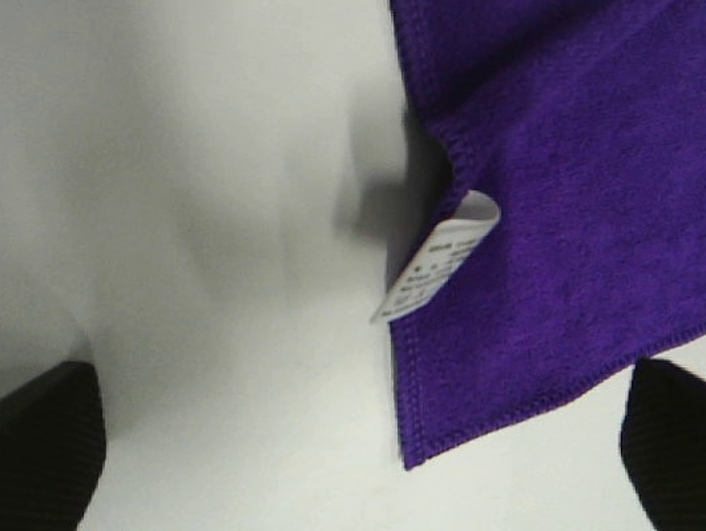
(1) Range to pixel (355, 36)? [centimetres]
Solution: 13.0 cm.
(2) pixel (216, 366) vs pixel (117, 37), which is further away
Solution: Pixel (216, 366).
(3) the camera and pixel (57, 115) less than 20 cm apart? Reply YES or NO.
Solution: YES.
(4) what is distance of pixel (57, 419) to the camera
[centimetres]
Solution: 10.6 cm.
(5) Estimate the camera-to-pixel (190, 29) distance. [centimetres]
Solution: 11.5 cm.
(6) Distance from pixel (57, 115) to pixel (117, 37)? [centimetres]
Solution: 1.6 cm.
